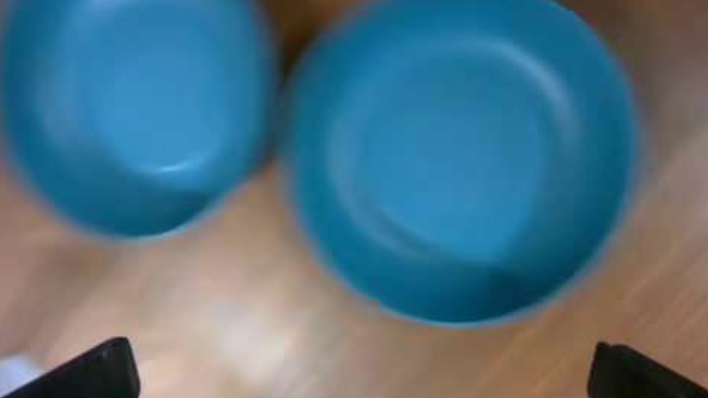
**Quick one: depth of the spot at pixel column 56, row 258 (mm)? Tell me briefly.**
The spot at pixel column 56, row 258 lies at roughly 401 mm from the camera.

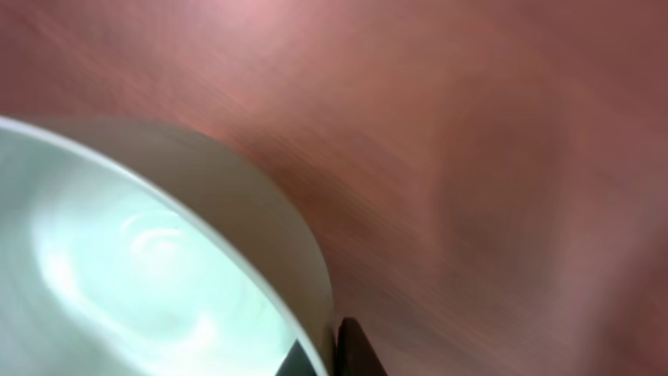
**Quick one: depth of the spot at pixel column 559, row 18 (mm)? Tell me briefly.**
The spot at pixel column 559, row 18 lies at roughly 161 mm from the camera.

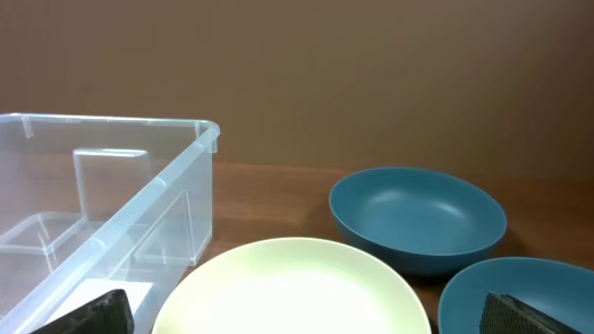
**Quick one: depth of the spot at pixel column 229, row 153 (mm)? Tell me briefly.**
The spot at pixel column 229, row 153 lies at roughly 653 mm from the camera.

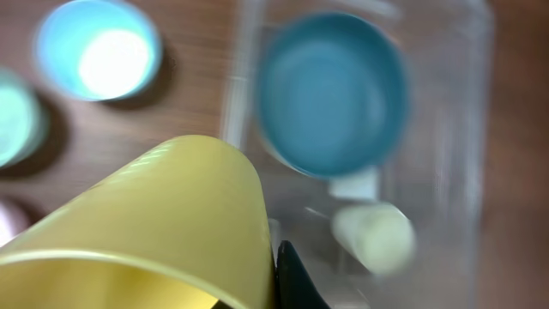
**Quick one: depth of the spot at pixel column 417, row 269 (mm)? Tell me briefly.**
The spot at pixel column 417, row 269 lies at roughly 422 mm from the camera.

